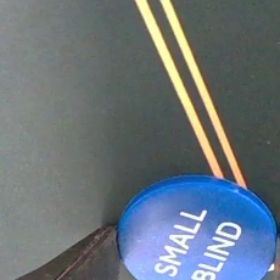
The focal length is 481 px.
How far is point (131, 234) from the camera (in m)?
0.144
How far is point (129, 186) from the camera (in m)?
0.139
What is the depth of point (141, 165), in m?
0.134
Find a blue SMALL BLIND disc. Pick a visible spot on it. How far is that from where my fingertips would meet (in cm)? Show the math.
Where the fingertips would meet: at (194, 242), depth ≈ 14.9 cm
Blue SMALL BLIND disc: at (196, 238), depth ≈ 14.4 cm
Forward = object depth − fingertip depth = 14.4 − 14.9 = -0.5 cm
Right of the fingertips ≈ 0.1 cm
Down from the fingertips ≈ -0.2 cm
Straight-line distance = √(forward² + right² + down²) = √((-0.5)² + 0.1² + (-0.2)²) = 0.5 cm
